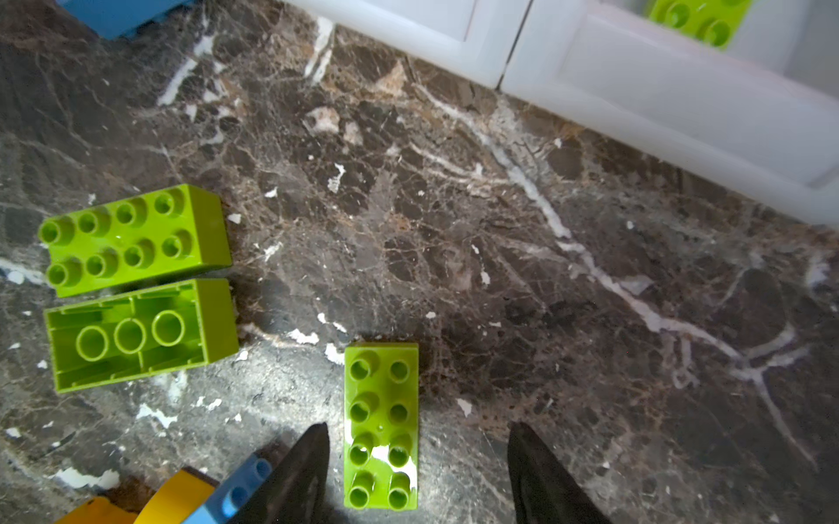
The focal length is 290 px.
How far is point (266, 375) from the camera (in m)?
0.14
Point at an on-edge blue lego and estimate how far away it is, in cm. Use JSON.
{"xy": [237, 488], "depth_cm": 11.5}
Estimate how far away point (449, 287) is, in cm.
13.3
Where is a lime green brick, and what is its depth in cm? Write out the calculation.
Position in the image: (383, 366)
Endpoints: (345, 426), (418, 426)
Apparent size = 418 − 345 = 73 px
True size ≈ 3.1 cm
Distance from the camera = focal length × true size / apparent size = 290 × 3.1 / 73 = 12.3 cm
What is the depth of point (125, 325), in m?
0.12
